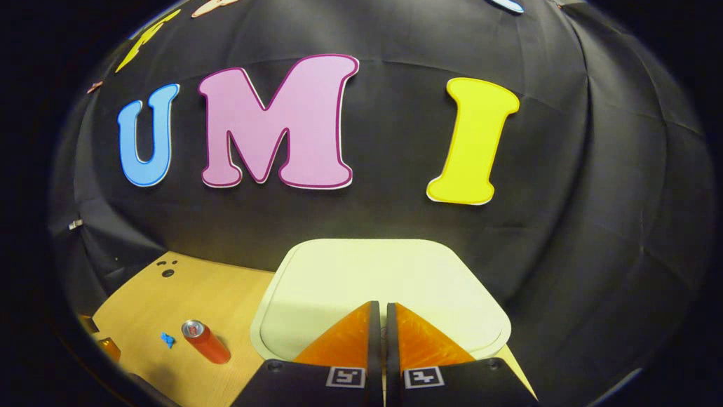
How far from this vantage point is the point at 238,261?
612 millimetres

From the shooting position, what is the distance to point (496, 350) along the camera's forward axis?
0.11 metres

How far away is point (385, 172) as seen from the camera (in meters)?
0.44

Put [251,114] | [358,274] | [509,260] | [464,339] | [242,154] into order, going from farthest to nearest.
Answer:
[509,260] > [242,154] > [251,114] > [358,274] > [464,339]

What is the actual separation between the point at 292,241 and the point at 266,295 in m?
0.37

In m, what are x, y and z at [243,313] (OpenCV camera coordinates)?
(-0.312, 0.312, 0.457)

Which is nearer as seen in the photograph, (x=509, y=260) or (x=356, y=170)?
(x=356, y=170)

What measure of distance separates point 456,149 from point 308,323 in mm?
414

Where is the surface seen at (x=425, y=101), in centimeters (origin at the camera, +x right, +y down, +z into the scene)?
(11.4, -21.8, 37.0)

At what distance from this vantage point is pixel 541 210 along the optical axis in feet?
1.50

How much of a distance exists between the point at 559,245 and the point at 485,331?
572 mm

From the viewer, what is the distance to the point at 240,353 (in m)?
0.32

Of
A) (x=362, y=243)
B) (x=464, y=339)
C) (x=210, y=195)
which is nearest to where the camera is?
(x=464, y=339)

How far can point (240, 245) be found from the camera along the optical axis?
566 millimetres

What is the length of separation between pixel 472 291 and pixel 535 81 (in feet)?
1.71

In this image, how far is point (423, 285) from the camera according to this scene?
199mm

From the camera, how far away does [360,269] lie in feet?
0.76

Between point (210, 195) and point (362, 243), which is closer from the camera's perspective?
point (362, 243)

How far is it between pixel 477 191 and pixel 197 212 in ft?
2.33

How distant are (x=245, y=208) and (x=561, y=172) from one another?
2.624 ft

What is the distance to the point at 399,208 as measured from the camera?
0.47 m

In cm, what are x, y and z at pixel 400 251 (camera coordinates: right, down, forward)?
(4.9, 6.8, 27.3)

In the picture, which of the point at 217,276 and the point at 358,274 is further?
the point at 217,276
